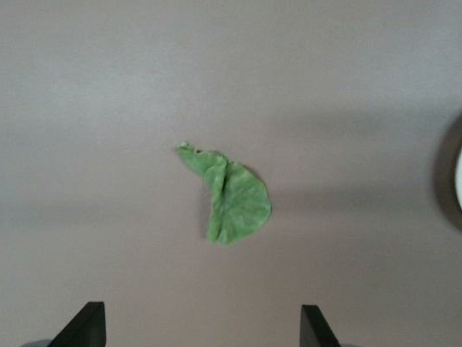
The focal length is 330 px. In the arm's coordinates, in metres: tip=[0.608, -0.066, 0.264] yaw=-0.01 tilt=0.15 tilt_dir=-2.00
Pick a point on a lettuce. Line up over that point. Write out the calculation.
Lettuce: at (233, 200)
Where the gripper would land: (228, 197)
Offset right in the picture ≈ 0.007 m
Offset up in the picture ≈ -0.003 m
Picture right, in the arm's axes = (cos(yaw), sin(yaw)) = (cos(-0.01), sin(-0.01)) = (1.000, -0.010)
Picture up, in the arm's axes = (-sin(yaw), cos(yaw)) = (0.010, 1.000)
Move = offset right × picture right + offset up × picture up = 0.007 × (1.000, -0.010) + (-0.003) × (0.010, 1.000) = (0.007, -0.003) m
Goal = tip + move = (0.608, -0.066) + (0.007, -0.003) = (0.615, -0.069) m
Distance to move = √(0.007² + (-0.003)²) = 0.008 m
Lined up before the move (within 0.02 m)? 0.008 < 0.02, so yes
